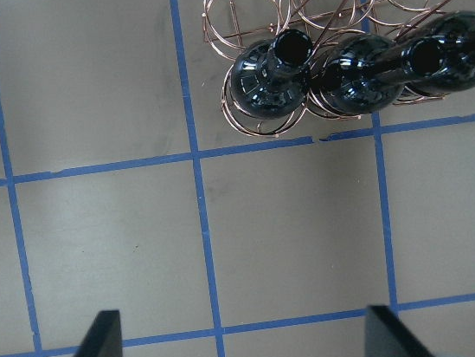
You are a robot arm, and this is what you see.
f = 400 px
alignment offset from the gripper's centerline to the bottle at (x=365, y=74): Right 116 mm, then up 121 mm
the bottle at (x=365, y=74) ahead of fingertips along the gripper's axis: 182 mm
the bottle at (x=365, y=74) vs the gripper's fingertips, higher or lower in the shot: Higher
